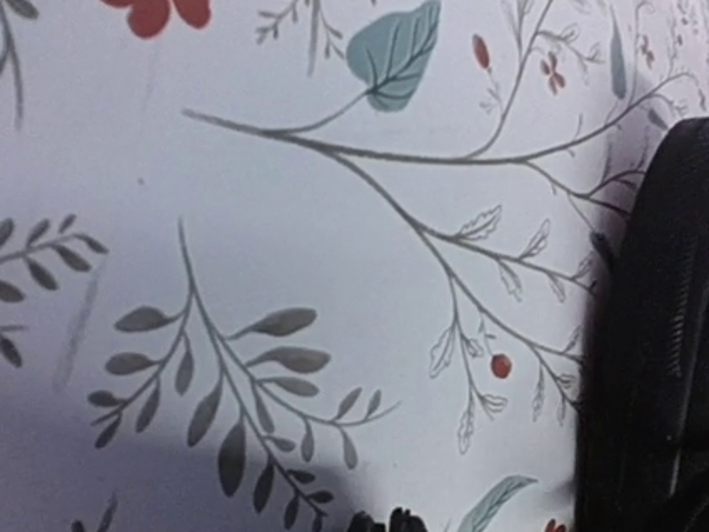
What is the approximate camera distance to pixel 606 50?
6.53 inches

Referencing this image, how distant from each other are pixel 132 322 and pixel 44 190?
21 millimetres

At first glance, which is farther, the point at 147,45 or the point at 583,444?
the point at 583,444

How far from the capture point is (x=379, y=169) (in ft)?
0.327

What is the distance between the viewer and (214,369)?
79mm

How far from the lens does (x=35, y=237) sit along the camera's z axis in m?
0.063

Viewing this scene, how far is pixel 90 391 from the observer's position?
0.220 ft

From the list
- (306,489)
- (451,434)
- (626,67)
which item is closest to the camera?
(306,489)

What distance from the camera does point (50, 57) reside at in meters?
0.063

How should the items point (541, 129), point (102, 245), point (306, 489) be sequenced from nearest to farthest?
point (102, 245)
point (306, 489)
point (541, 129)

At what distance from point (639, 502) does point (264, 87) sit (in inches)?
5.42

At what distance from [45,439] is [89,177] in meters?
0.034

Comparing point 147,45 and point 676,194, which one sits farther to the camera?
point 676,194

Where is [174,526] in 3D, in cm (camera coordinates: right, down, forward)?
(-2.6, 3.7, 7.4)

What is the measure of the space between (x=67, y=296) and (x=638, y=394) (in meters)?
0.134

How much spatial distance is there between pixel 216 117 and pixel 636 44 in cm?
17.6

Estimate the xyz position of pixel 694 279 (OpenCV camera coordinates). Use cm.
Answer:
(9.0, 0.4, 13.3)

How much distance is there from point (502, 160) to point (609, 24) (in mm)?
92

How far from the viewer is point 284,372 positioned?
8.7 centimetres

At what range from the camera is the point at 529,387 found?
0.431 feet

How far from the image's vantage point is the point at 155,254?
7.3 centimetres

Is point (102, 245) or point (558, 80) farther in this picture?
point (558, 80)

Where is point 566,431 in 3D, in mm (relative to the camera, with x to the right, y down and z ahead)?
(58, 46, 145)
